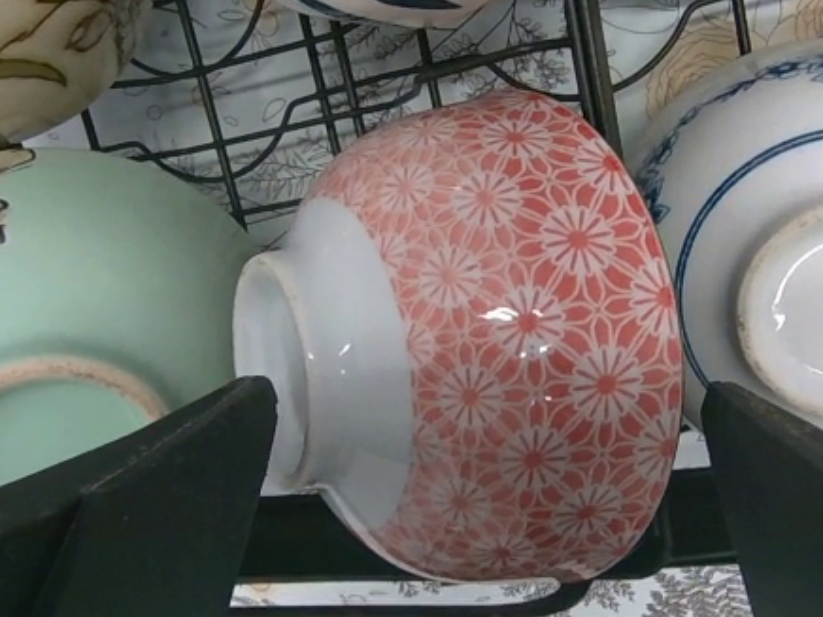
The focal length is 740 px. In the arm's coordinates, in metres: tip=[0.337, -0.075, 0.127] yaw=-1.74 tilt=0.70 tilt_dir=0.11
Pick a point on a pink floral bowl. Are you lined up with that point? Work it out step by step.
Pink floral bowl: pixel (457, 323)
Spot straight below the gripper: (488, 396)
Gap right in the image ≈ 0.000 m
Gap up in the image ≈ 0.020 m
Image right, in the arm's axes = (cos(yaw), sin(yaw)) = (cos(-1.74), sin(-1.74)) = (-0.168, -0.986)
Image up, in the arm's axes = (-sin(yaw), cos(yaw)) = (0.986, -0.168)
Move = gap right × image right + gap up × image up = 0.000 × (-0.168, -0.986) + 0.020 × (0.986, -0.168) = (0.020, -0.003) m
Goal = tip + move = (0.337, -0.075) + (0.020, -0.003) = (0.357, -0.078) m
Distance to move = √(0.020² + (-0.003)²) = 0.02022 m
Lined up (within 0.02 m)? 0.02022 ≥ 0.02, so no
